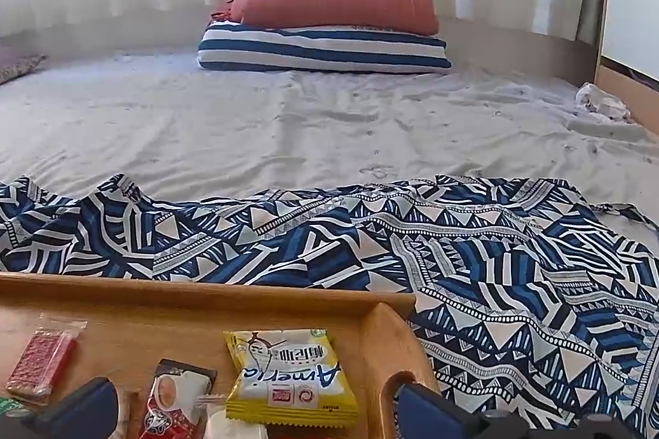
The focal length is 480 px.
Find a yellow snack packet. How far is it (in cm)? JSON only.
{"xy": [291, 377], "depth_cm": 26.8}
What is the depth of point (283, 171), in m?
0.57
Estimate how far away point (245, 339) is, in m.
0.30
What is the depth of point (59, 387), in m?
0.29
